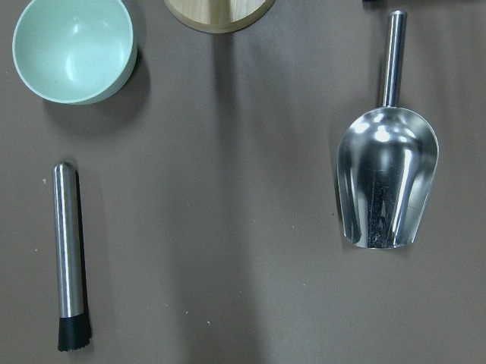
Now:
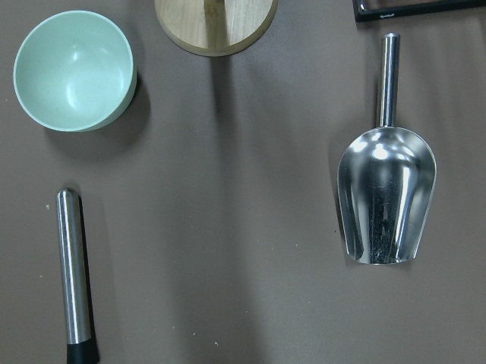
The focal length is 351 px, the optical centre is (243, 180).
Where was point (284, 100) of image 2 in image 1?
[286, 79]
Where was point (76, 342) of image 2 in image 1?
[68, 316]
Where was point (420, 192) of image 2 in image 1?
[421, 175]
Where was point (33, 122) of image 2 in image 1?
[32, 94]
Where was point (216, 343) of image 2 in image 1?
[208, 323]
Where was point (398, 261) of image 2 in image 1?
[396, 245]
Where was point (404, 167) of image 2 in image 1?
[406, 150]
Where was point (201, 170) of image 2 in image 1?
[199, 148]
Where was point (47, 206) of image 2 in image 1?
[44, 180]
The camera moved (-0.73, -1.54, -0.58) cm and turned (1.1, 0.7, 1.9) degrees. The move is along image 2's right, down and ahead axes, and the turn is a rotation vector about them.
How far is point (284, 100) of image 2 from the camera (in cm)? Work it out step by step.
Match in image 1: (286, 79)
Lens distortion: small
With the camera's turn undone = (286, 79) rotated by (-1.1, -0.7, -1.9) degrees = (278, 85)
Disparity in y = 85 - 100 = -15 px
Pixels from centre = 85 - 180 = -95 px
Depth = (focal length · move down - pixels from centre · move ahead) / disparity = (351 · (-1.54) - (-95) · (-0.58)) / (-15) = (-540.54 - 55.1) / (-15) = -595.64 / (-15) = 39.7 cm
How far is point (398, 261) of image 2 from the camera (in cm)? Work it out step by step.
Match in image 1: (396, 245)
Lens distortion: small
With the camera's turn undone = (396, 245) rotated by (-1.1, -0.7, -1.9) degrees = (394, 247)
Disparity in y = 247 - 261 = -14 px
Pixels from centre = 247 - 180 = 67 px
Depth = (focal length · move down - pixels from centre · move ahead) / disparity = (351 · (-1.54) - 67 · (-0.58)) / (-14) = (-540.54 - (-38.86)) / (-14) = -501.68 / (-14) = 35.8 cm
